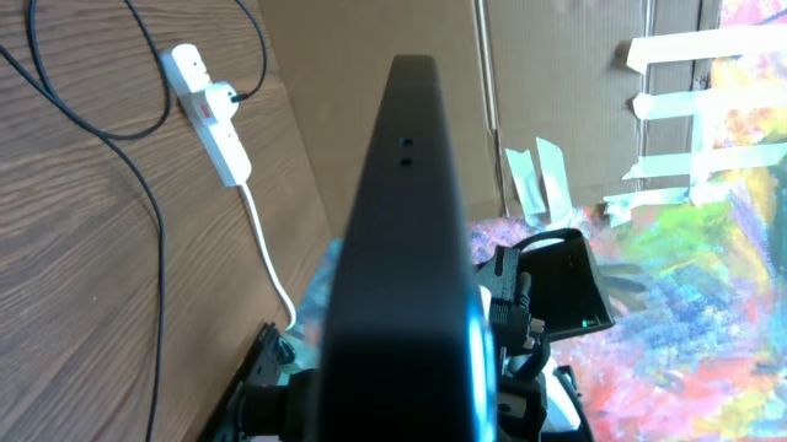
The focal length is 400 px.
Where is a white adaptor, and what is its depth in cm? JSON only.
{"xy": [205, 96], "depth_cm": 53.1}
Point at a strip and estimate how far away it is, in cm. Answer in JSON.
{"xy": [742, 41], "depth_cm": 75.2}
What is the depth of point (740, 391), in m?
1.170
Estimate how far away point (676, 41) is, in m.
0.760
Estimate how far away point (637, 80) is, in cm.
80.4
